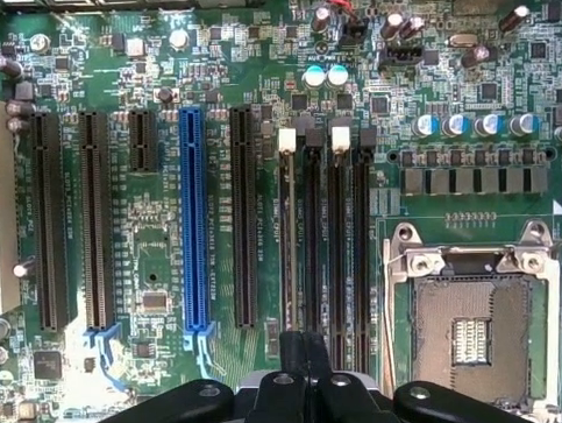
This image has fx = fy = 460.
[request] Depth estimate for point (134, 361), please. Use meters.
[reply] 0.196 meters
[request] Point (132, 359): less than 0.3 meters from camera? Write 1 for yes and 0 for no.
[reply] 1
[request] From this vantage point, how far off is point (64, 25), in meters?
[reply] 0.187 meters
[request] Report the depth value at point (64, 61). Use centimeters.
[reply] 18.7 centimeters
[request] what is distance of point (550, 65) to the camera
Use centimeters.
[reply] 19.3 centimeters
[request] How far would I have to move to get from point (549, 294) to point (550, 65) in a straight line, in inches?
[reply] 3.8 inches
